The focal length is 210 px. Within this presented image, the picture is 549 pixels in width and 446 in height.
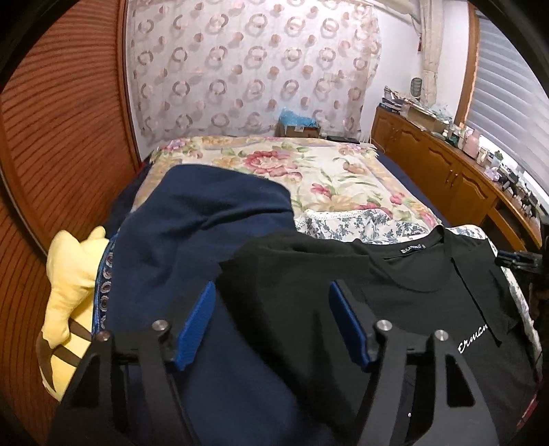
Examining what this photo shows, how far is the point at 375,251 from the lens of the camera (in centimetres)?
25.8

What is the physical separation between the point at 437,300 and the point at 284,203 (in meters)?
0.24

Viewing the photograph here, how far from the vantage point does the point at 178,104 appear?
1494 mm

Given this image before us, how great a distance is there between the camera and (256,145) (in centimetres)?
114.8

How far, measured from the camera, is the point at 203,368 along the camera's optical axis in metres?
0.10

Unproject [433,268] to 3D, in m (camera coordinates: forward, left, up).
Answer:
(0.244, -0.243, -0.061)

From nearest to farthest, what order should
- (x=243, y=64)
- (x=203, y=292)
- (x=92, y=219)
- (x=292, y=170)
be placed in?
(x=203, y=292), (x=92, y=219), (x=292, y=170), (x=243, y=64)

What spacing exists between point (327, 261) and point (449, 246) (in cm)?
28.9

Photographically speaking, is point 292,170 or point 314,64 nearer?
point 292,170

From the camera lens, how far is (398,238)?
617 mm

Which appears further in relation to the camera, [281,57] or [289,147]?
[281,57]

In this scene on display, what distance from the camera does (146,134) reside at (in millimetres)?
1602

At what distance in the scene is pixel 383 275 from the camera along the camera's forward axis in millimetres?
226

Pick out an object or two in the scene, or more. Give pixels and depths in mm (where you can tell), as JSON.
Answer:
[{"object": "navy garment", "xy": [206, 226], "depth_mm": 157}, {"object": "black T-shirt", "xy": [429, 302], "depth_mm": 203}, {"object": "wooden cabinet", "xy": [446, 165], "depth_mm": 1114}, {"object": "louvered wooden wardrobe", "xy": [62, 137]}, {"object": "yellow plush toy", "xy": [69, 295]}]

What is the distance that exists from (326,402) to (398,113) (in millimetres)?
2237

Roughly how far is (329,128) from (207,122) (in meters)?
1.17

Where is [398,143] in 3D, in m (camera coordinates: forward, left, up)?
(1.624, -1.197, 0.798)

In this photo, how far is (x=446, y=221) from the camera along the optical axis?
802 millimetres
